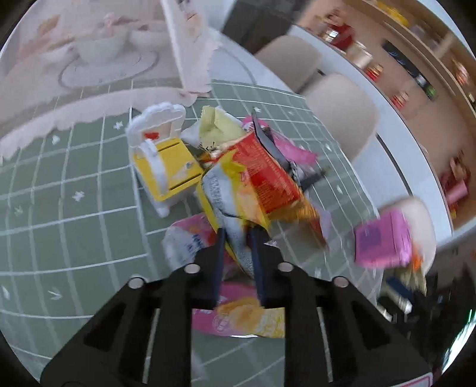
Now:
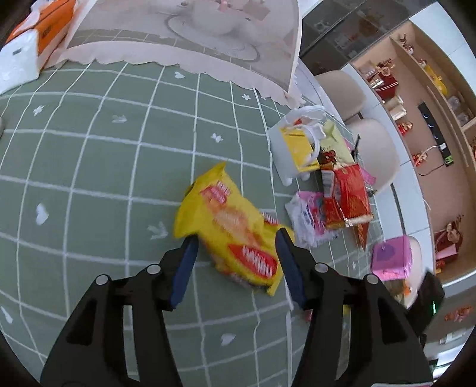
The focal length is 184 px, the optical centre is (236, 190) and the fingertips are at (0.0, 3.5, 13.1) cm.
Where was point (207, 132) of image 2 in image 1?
[70, 194]
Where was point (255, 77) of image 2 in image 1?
[134, 94]
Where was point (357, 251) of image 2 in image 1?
[320, 254]
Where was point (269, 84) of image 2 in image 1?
[155, 93]
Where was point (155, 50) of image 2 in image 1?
[37, 124]
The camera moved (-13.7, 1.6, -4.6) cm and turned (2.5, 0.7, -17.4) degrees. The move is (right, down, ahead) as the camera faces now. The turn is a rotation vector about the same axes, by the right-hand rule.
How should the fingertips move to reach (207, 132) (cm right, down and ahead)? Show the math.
Match in image 1: (70, 194)
Lens distortion: too large to triangulate
Depth by eye ≈ 17.7 cm
Right of the camera ≈ -2.9 cm
Down from the camera ≈ -5.8 cm
From the fingertips = (right, down, depth) − fingertips = (-2.9, -5.8, 17.7) − (0.0, 3.5, 13.1) = (-2.9, -9.3, 4.6) cm
Between the fingers? no
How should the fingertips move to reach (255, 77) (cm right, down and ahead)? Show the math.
Match in image 1: (134, 94)
Lens distortion: too large to triangulate
Depth by eye ≈ 25.9 cm
Right of the camera ≈ 3.1 cm
Down from the camera ≈ -18.4 cm
From the fingertips = (right, down, depth) − fingertips = (3.1, -18.4, 25.9) − (0.0, 3.5, 13.1) = (3.1, -21.9, 12.8) cm
Between the fingers? no
